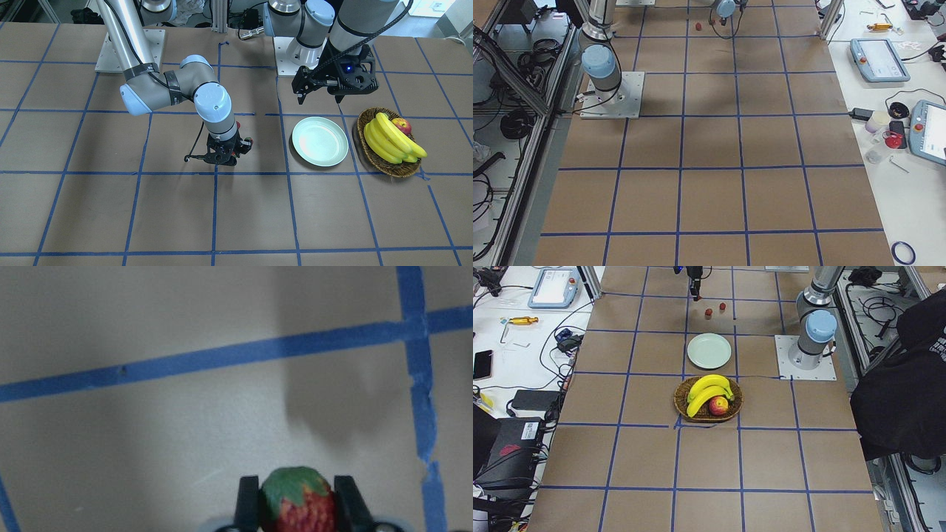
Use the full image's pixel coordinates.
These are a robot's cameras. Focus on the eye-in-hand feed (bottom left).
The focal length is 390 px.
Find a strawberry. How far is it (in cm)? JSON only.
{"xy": [298, 517], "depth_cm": 12.8}
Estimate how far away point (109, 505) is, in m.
0.217
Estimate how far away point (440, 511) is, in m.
0.183
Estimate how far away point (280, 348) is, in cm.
17.7
